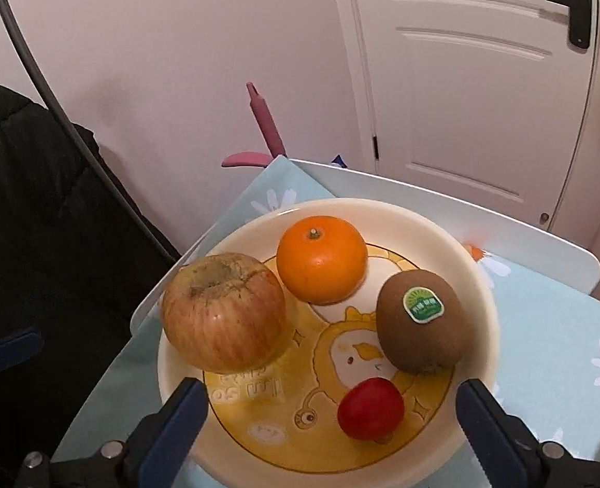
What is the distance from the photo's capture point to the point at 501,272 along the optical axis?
191 mm

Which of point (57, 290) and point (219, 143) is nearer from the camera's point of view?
point (57, 290)

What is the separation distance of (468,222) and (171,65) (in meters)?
0.66

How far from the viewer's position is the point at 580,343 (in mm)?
140

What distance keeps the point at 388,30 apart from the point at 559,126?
62.1 centimetres

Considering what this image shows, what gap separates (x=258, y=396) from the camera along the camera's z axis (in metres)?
0.17

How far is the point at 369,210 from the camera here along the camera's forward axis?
222mm

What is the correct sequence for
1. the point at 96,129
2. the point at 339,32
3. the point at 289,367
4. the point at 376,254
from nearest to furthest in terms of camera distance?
the point at 289,367, the point at 376,254, the point at 96,129, the point at 339,32

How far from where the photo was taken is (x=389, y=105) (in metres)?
1.08

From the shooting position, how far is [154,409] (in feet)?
0.62

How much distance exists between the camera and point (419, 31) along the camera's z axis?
31.42 inches

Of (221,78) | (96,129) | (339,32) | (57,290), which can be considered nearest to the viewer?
(57,290)

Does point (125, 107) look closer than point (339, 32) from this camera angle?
Yes

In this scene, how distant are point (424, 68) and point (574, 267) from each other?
0.97m

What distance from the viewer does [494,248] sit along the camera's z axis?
19.8 cm

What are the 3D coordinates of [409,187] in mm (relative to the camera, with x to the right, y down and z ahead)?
(78, -43, 221)

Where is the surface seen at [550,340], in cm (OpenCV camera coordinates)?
(15.9, 5.5, 15.0)

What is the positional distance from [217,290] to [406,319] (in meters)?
0.09

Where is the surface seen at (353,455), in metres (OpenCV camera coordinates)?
(0.026, 0.108, 0.136)

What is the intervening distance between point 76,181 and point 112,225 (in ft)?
0.32

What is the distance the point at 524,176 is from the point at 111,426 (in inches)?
48.47

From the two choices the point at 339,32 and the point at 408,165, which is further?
the point at 408,165

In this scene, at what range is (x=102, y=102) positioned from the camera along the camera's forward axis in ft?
1.59
